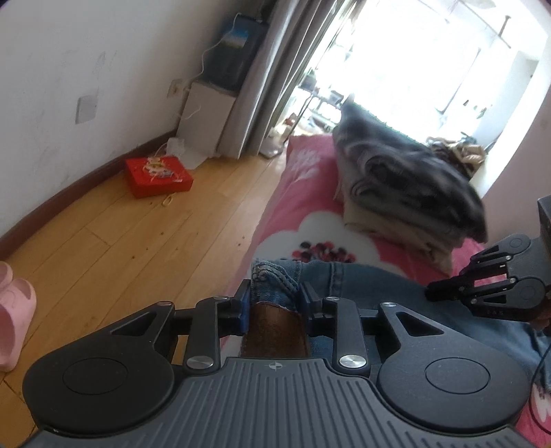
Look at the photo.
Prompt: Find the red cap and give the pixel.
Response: I don't see any red cap in this image.

